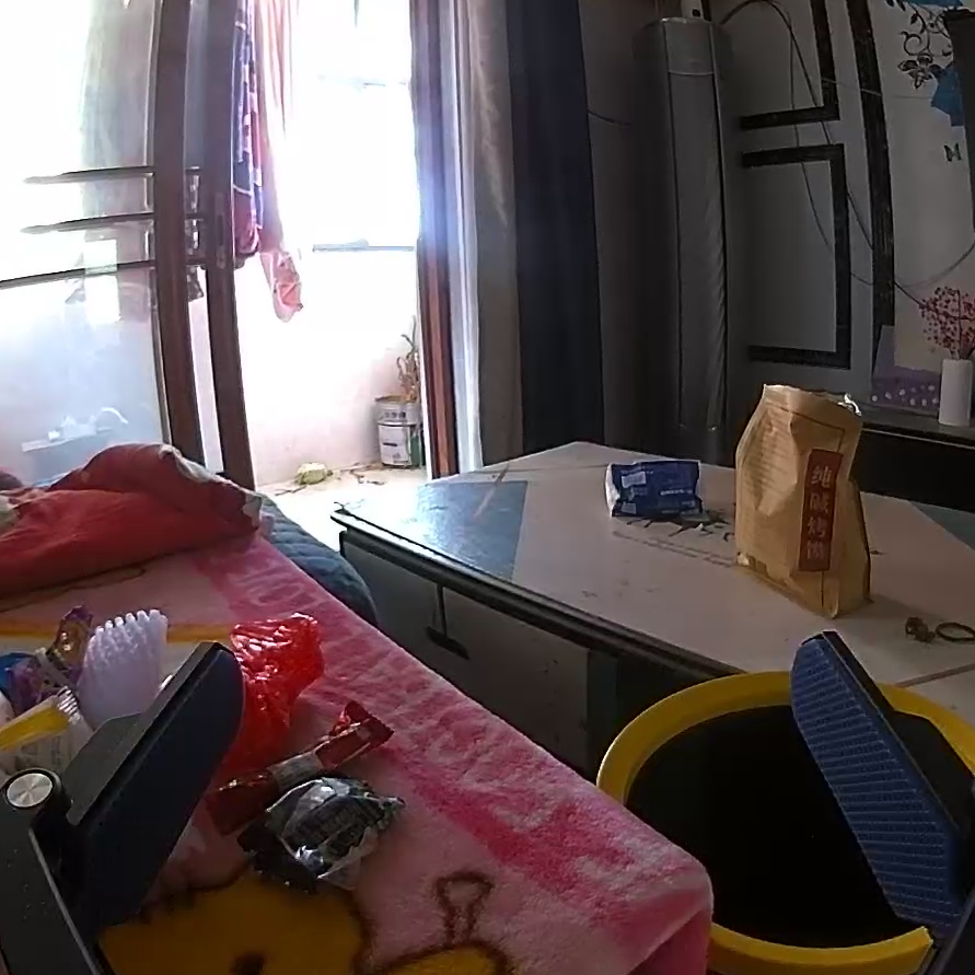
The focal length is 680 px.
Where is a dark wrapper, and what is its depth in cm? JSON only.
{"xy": [318, 823], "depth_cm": 26.3}
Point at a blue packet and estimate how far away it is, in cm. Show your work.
Position in the image: (652, 489)
Opposite edges: (606, 490), (698, 490)
Apparent size = 698 - 606 = 92 px
True size ~ 15.8 cm
Distance from the camera = focal length * true size / apparent size = 680 * 15.8 / 92 = 116.8 cm
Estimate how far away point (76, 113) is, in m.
1.350
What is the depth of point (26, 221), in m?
1.333
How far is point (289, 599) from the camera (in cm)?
53.3
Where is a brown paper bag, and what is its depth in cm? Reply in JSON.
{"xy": [800, 500], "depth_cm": 72.8}
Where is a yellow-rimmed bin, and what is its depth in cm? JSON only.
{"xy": [784, 823], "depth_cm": 46.1}
